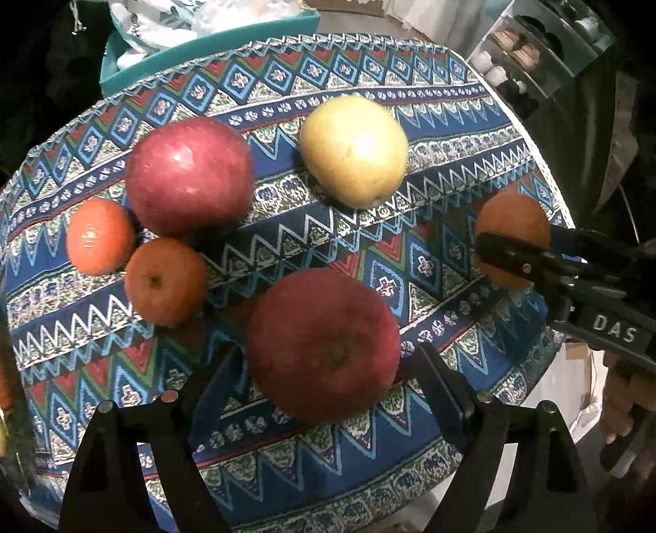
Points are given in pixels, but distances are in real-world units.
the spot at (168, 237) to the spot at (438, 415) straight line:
143 mm
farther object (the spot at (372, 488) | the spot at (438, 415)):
The spot at (372, 488)
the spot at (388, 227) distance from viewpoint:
173 mm
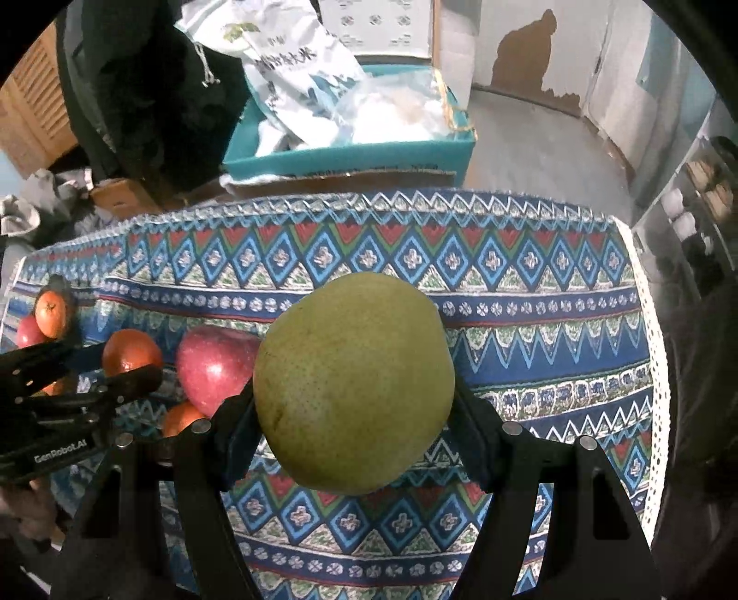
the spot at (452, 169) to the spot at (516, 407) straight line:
319 mm
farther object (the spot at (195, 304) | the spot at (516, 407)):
The spot at (195, 304)
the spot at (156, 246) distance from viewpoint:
250 mm
